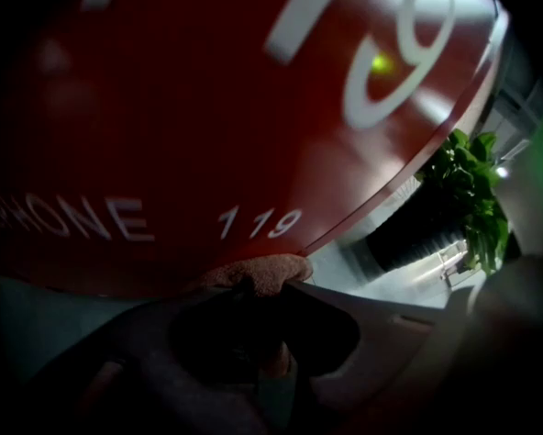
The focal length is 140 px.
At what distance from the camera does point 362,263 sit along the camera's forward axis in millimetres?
344

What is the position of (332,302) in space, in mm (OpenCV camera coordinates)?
(29, 41, 58)

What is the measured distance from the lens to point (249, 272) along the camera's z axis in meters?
0.093

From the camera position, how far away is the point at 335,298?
0.061 m

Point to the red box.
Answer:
(201, 119)

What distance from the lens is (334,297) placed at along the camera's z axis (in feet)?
0.204

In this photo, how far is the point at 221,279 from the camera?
0.091 metres

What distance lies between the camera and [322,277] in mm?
262

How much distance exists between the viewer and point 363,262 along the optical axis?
349mm

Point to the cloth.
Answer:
[262, 269]

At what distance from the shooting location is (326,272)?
275 mm
